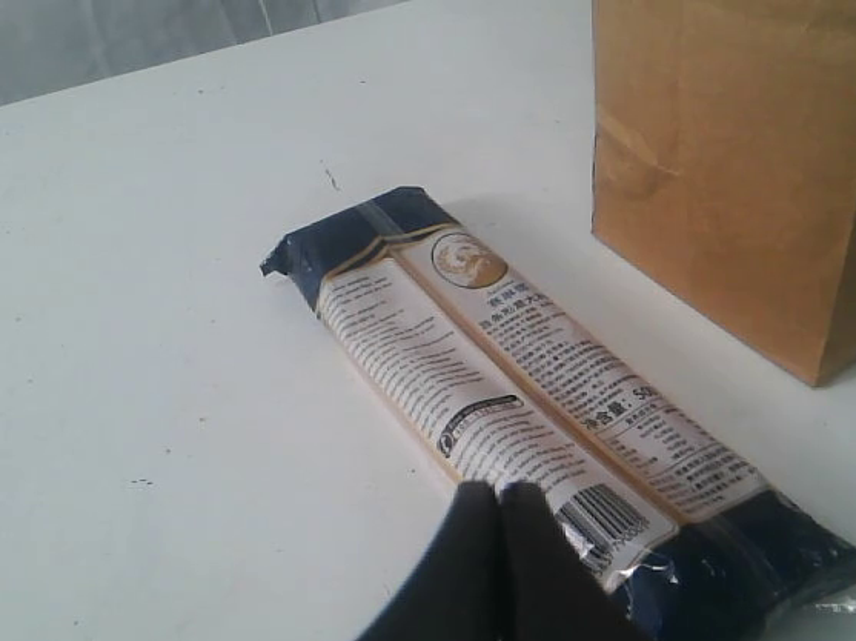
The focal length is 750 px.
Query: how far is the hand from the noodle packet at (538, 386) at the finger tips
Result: 16.3 cm
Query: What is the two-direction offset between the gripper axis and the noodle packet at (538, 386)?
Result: right: 1.7 cm, down: 4.5 cm
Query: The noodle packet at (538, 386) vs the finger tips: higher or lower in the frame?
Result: higher
